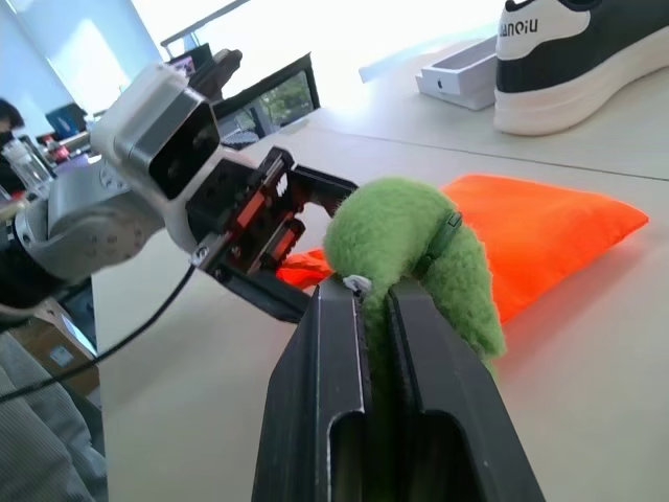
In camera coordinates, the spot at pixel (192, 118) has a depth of 17.7 cm.
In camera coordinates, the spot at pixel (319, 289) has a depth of 8.1 cm.
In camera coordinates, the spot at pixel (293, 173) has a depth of 21.8 cm.
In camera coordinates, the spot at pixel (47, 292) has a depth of 27.3 cm.
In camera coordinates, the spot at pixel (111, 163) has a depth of 18.7 cm.
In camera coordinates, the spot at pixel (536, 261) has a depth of 21.3 cm.
